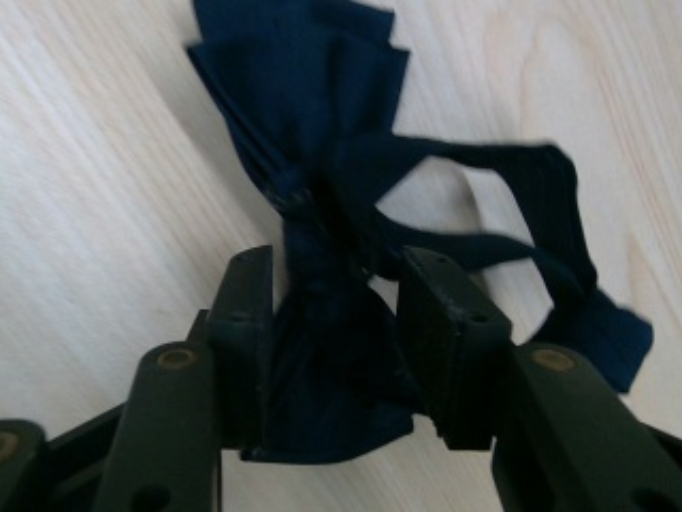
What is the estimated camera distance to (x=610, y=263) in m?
0.15

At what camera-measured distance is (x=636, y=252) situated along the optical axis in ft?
0.50

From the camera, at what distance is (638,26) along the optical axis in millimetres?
139

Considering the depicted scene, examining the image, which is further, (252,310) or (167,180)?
(167,180)

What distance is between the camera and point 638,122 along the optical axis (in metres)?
0.14

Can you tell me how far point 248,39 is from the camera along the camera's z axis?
3.53 inches

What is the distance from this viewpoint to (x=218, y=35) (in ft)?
0.29

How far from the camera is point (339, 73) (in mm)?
97

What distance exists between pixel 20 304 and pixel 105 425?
0.06 meters

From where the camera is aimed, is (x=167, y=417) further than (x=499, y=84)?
No

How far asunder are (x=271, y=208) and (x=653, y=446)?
0.248 ft

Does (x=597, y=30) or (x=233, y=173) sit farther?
(x=597, y=30)

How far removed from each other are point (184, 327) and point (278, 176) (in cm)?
5.0

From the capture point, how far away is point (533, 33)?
0.428 feet

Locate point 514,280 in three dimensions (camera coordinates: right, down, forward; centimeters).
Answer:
(4.6, 0.7, 12.9)

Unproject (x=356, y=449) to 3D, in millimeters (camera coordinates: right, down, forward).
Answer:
(4, 48, 115)

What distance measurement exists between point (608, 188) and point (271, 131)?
107 millimetres

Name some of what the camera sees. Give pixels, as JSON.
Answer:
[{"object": "navy bow tie", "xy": [325, 201]}]
